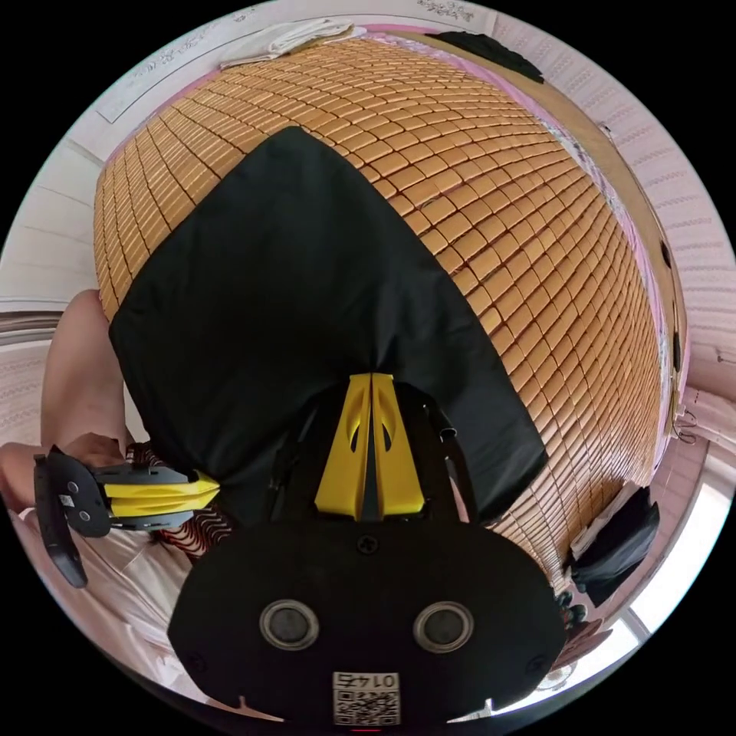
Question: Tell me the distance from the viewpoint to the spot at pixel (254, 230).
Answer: 4.9 in.

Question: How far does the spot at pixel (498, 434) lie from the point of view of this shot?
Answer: 7.1 in.

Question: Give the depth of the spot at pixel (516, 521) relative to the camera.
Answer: 9.2 in.

